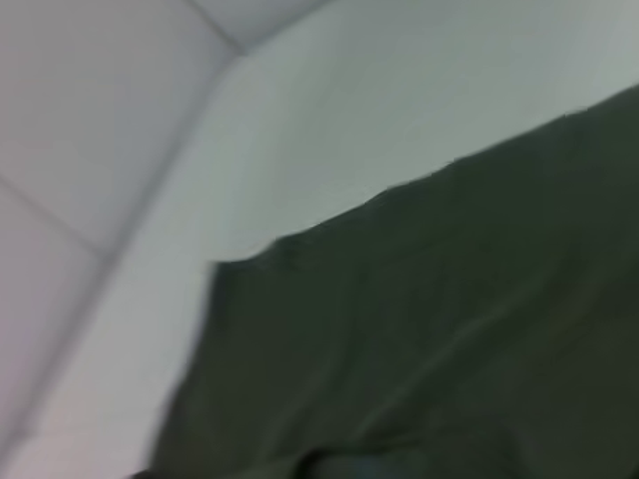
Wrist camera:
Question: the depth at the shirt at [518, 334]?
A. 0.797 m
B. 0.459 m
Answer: B

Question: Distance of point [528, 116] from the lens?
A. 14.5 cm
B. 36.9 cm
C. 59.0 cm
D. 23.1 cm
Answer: C

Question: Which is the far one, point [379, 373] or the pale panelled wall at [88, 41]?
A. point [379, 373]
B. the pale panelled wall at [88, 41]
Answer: B

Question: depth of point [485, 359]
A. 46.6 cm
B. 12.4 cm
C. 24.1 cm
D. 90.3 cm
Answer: A

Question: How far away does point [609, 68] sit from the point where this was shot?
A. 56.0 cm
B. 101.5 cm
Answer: A

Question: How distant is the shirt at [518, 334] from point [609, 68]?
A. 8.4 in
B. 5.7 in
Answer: A

